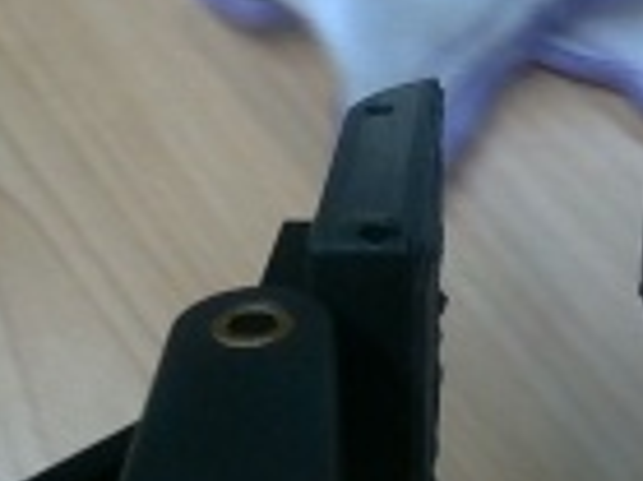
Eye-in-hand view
Q1. Distance from the spot at pixel (122, 173) to the spot at pixel (321, 108) (cm)? No need to be exact. Leave out the unit.
A1. 3

Q2. Along the viewing direction, how far away is the spot at pixel (617, 191) (cm)? No need to be exact. Leave out the unit.
A2. 16

Q3. Tell me how far into the scene the spot at pixel (478, 275) sits, measured from the camera. In cm, please. No need to be exact. Leave out the unit.
A3. 15

Q4. Can you see whether the spot at pixel (122, 173) or the spot at pixel (99, 469) is farther from the camera?
A4. spot at pixel (122, 173)

Q5. From the camera, how far is the spot at pixel (534, 247) (cm)? No need to be exact. Leave out the unit.
A5. 15

Q6. What's the distance between the spot at pixel (99, 469) and the spot at pixel (534, 247) (cm)? No need to be exact. Leave out the unit.
A6. 10

Q7. Would you say the spot at pixel (321, 108) sits under 10 cm away from the camera? Answer yes or no.
A7. No

